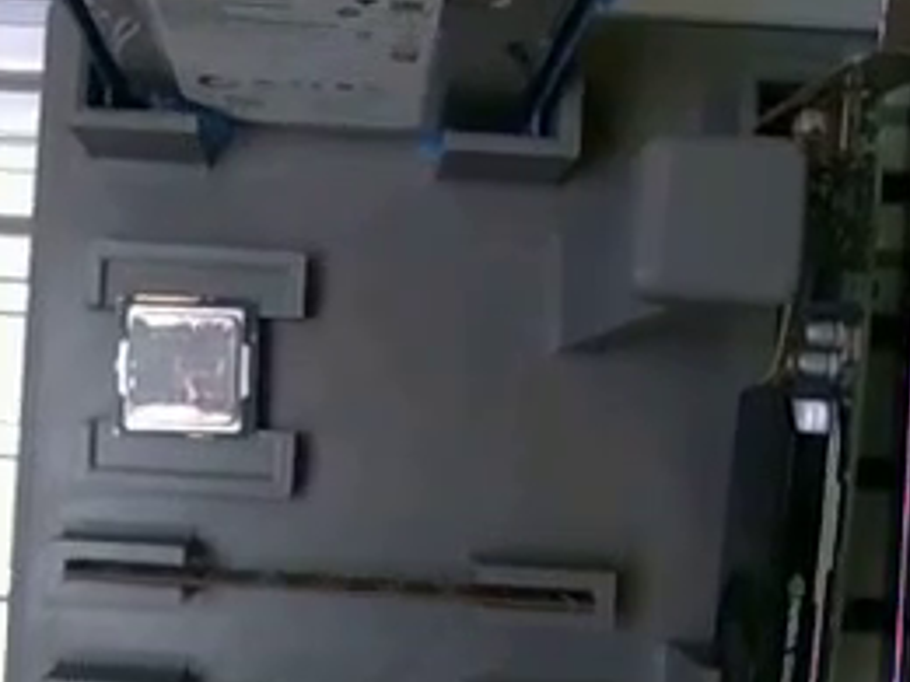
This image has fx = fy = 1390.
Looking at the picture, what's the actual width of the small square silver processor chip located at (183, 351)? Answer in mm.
34 mm

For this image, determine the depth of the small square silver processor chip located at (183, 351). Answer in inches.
14.2 in

